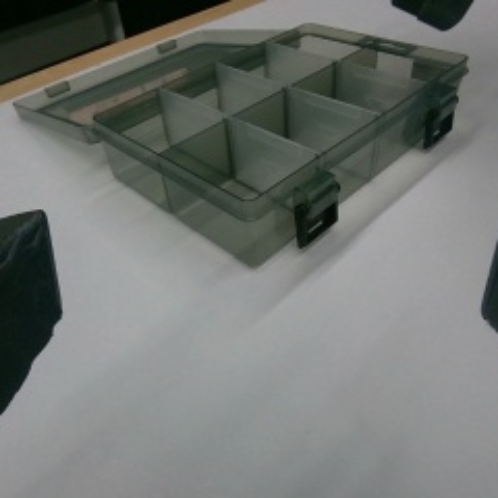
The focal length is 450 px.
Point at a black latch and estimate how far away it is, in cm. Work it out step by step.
Position in the image: (316, 196)
Endpoints: (317, 175), (317, 235)
Apparent span = 235 - 175 = 60 px
Real span ≈ 3.0 cm
Depth = focal length · real span / apparent span = 450 · 3.0 / 60 = 22.5 cm
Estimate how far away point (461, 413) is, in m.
0.153
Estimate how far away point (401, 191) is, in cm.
25.1
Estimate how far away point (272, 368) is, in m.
0.172
